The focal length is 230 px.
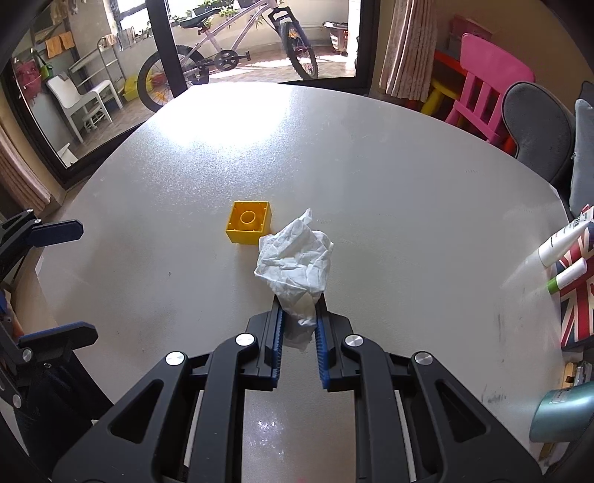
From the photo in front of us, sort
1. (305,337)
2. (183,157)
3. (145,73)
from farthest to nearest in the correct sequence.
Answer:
(145,73)
(183,157)
(305,337)

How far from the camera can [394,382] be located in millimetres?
63

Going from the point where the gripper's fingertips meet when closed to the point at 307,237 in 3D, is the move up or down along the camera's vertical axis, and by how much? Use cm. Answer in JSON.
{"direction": "up", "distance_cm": 3.8}

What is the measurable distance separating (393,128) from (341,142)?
0.09 metres

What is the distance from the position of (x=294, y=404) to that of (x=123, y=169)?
15.24 inches

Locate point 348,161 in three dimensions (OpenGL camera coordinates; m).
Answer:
(0.058, 0.091, -0.244)

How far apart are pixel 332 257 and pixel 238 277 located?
79 mm

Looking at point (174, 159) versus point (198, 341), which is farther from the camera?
point (174, 159)

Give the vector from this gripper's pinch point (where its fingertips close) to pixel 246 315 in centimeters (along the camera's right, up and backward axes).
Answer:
(-4.0, -2.0, -3.5)

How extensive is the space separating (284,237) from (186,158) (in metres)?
0.23

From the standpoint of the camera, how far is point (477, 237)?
0.613 ft

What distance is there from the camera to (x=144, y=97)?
3.362 ft

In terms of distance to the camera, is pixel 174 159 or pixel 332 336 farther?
pixel 174 159

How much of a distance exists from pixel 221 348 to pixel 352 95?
41.4 cm

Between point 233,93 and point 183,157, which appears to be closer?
point 183,157

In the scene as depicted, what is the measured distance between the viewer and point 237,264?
0.609 ft

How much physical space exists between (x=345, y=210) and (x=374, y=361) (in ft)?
0.52

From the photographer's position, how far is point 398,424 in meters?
0.04

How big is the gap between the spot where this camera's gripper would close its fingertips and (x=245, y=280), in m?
0.07

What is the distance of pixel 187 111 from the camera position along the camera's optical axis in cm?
34.7

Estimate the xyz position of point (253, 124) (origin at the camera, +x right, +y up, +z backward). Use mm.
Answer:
(-63, 167, -294)

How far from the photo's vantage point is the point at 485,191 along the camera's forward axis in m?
0.22

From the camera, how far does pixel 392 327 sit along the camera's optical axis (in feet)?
0.50

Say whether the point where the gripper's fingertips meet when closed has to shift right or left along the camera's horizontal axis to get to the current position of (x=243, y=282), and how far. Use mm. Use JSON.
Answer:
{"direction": "left", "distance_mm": 44}

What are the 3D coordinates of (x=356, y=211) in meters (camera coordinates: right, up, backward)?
(0.055, 0.028, -0.208)

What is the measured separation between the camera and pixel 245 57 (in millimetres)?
1096

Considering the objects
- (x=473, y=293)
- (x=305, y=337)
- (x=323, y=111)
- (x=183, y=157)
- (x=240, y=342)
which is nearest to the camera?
(x=240, y=342)
